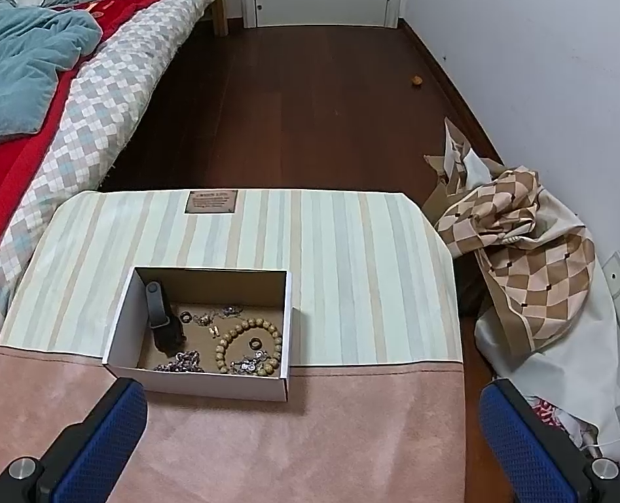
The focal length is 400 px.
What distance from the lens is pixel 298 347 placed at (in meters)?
0.445

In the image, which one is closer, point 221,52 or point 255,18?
point 221,52

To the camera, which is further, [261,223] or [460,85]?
[460,85]

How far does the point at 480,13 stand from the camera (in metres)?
1.243

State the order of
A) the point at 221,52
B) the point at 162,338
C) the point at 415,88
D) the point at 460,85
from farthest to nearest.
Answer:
the point at 221,52
the point at 415,88
the point at 460,85
the point at 162,338

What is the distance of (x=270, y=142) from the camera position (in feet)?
4.708

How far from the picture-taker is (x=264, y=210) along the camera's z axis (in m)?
0.577

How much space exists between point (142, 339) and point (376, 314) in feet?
0.924

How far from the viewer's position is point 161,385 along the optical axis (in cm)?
38.4

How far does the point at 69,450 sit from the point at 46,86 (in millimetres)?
912

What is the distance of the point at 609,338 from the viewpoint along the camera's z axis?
0.681 metres

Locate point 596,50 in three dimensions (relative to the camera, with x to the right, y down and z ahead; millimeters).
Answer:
(682, -492, 695)

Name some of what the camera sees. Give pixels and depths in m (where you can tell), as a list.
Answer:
- black wristband [162,314]: 0.411 m
- wooden bead bracelet [250,340]
- white cardboard box [198,382]: 0.366 m
- small table [250,477]: 0.351 m

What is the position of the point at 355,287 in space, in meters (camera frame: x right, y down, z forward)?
(0.057, 0.044, 0.496)

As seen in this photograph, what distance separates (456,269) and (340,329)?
522 mm

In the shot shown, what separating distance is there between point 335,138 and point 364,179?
0.806 ft

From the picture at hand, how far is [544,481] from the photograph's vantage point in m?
0.068

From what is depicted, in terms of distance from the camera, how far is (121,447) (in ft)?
0.290
